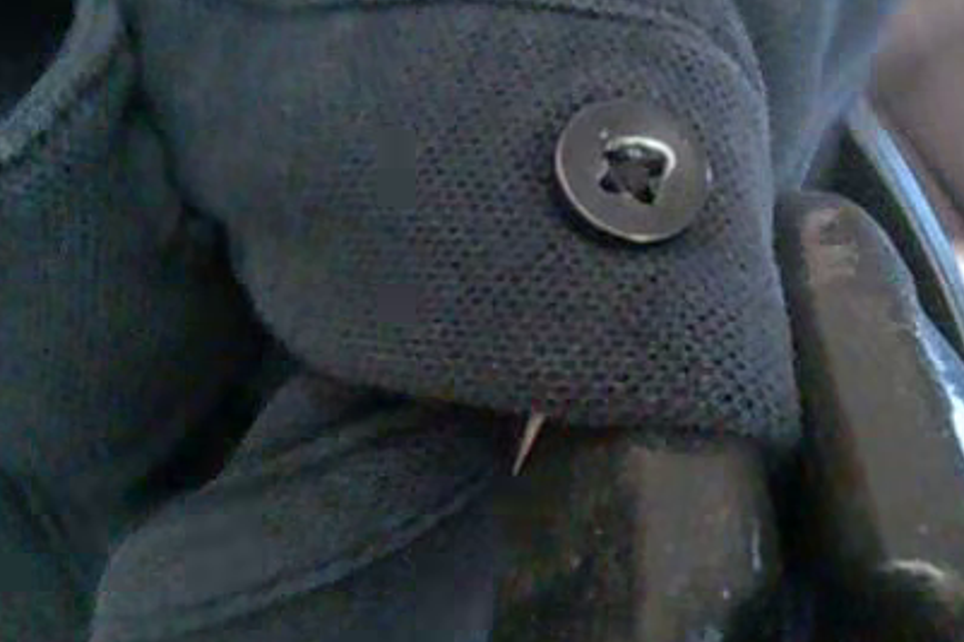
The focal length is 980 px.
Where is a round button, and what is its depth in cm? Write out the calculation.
Pixel: (631, 162)
Edge pixels: (561, 134), (701, 204)
Apparent span = √((701 − 561)² + (204 − 134)²) = 157 px
Real span ≈ 1.1 cm
Distance = focal length × real span ÷ apparent span = 980 × 1.1 ÷ 157 = 6.9 cm
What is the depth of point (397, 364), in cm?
6.9
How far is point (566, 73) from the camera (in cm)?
7.1
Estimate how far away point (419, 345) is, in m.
0.068
